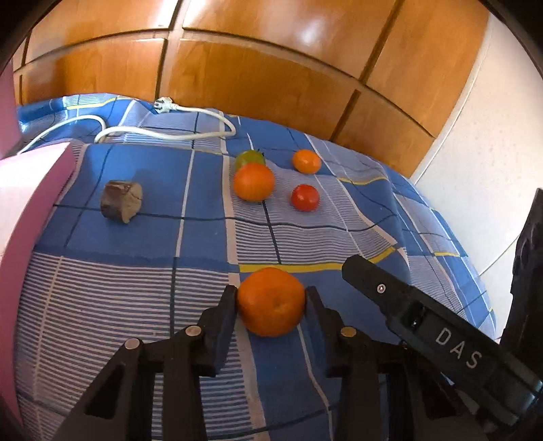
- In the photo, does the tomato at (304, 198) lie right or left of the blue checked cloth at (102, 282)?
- Right.
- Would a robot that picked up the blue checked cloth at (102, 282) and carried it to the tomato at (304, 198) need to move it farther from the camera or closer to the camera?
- Farther.
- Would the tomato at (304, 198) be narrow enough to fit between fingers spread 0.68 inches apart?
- No.
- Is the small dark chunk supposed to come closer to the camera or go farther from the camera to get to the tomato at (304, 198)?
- Farther.
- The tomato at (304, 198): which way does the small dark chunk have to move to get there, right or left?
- Right.
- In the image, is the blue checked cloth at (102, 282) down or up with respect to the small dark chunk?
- Down.
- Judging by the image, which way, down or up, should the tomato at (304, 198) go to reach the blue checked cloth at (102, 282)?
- Down.
